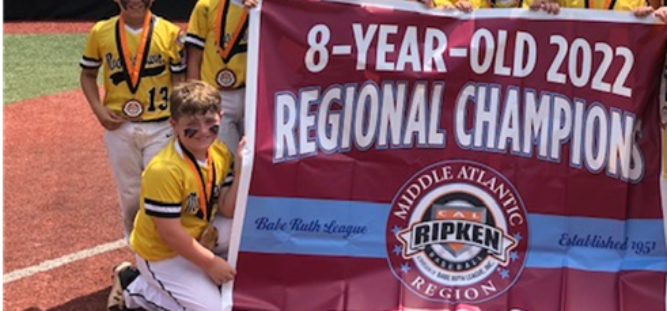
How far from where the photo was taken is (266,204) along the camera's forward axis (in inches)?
179

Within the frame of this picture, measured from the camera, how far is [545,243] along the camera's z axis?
4401 mm

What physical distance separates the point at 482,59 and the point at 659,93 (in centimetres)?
95

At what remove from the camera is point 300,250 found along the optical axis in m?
4.53

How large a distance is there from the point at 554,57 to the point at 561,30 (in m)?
0.15

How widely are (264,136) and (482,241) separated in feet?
4.04

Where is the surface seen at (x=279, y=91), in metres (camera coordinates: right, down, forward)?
(-0.28, -0.33, 4.59)

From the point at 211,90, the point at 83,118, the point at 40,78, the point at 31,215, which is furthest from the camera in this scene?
the point at 40,78

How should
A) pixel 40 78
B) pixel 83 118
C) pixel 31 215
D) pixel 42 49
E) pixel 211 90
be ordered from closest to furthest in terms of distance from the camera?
1. pixel 211 90
2. pixel 31 215
3. pixel 83 118
4. pixel 40 78
5. pixel 42 49

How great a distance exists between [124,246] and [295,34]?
6.53 ft

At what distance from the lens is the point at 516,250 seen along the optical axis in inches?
174

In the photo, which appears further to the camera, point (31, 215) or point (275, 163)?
point (31, 215)

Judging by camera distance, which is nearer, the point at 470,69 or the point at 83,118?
the point at 470,69

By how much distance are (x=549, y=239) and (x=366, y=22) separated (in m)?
1.48

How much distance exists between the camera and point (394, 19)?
4.58 metres

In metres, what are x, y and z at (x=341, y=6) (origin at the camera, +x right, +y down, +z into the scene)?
(0.04, -0.79, 4.61)

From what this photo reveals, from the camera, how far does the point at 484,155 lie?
14.7 feet

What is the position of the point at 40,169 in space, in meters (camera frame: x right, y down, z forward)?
(-2.34, 0.09, 7.59)

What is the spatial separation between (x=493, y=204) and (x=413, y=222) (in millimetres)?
420

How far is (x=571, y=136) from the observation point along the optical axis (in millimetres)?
4399

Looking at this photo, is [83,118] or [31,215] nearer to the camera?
[31,215]

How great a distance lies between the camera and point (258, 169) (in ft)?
14.9

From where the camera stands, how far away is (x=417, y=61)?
14.9 feet
